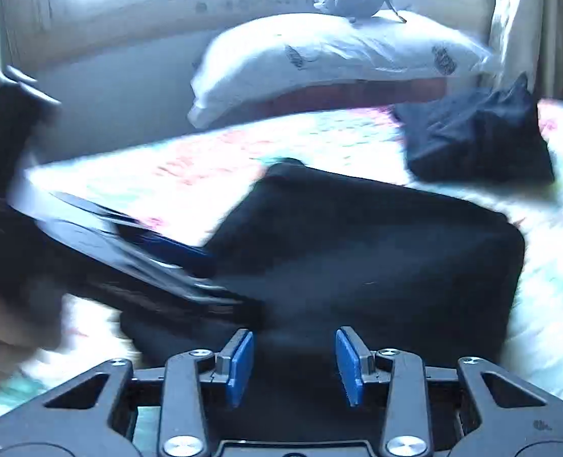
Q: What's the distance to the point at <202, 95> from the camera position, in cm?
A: 69.1
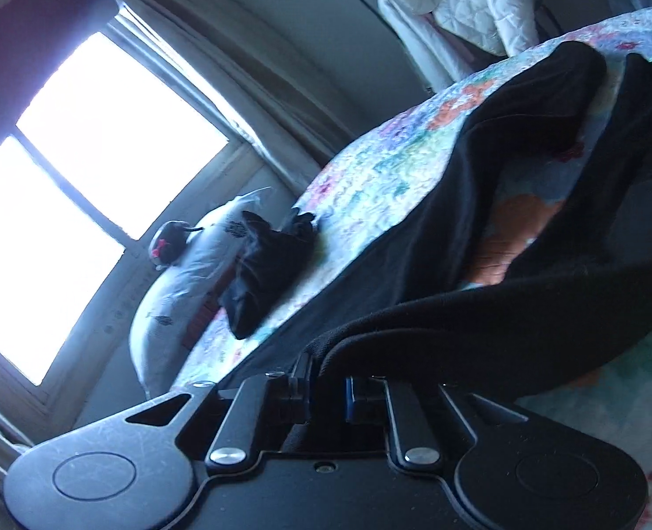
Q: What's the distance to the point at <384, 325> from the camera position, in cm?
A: 13.0
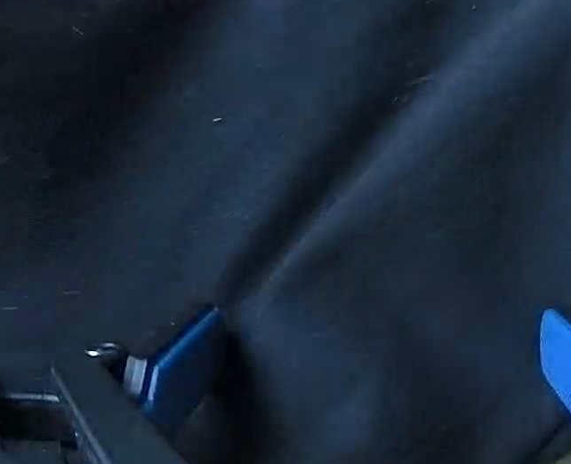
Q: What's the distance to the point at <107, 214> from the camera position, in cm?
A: 17.3
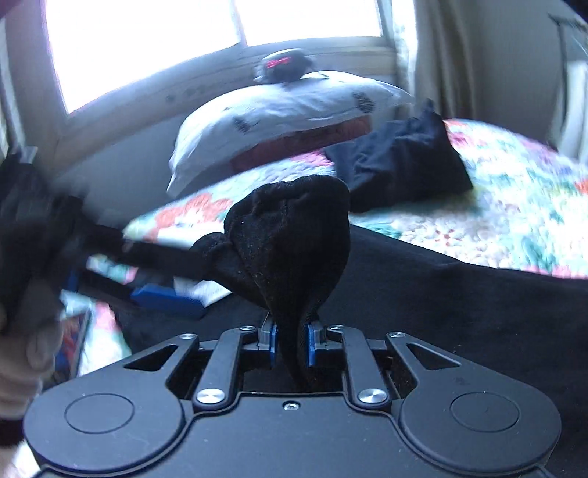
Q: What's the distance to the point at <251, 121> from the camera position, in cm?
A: 57.8
